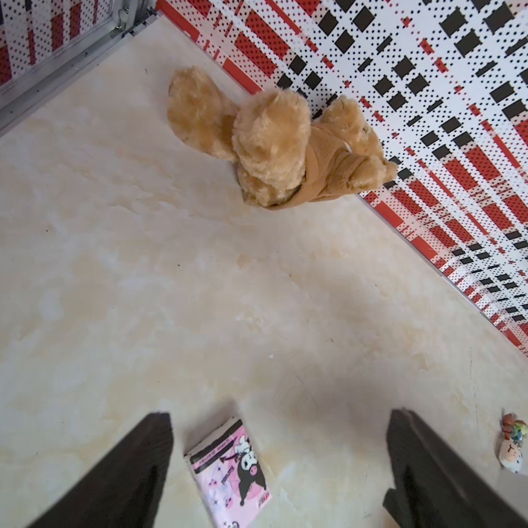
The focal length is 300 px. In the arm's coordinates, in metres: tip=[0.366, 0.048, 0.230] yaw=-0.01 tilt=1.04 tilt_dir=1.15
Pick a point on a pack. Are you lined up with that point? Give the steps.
Pack: at (231, 475)
Where the gripper would land if it went straight down: (133, 415)
Error right in the image ≈ 0.082 m
Error up in the image ≈ -0.044 m
Image right, in the arm's axes = (cos(yaw), sin(yaw)) = (cos(-0.01), sin(-0.01)) = (1.000, -0.010)
Image up, in the arm's axes = (-sin(yaw), cos(yaw)) = (0.010, 1.000)
Move = error right × image right + error up × image up = 0.082 × (1.000, -0.010) + (-0.044) × (0.010, 1.000) = (0.082, -0.045) m
Target = tip + move = (0.366, 0.048) + (0.082, -0.045) = (0.448, 0.003) m
Distance to move = √(0.082² + (-0.045)²) = 0.094 m
Lined up (within 0.02 m)? 0.094 ≥ 0.02, so no
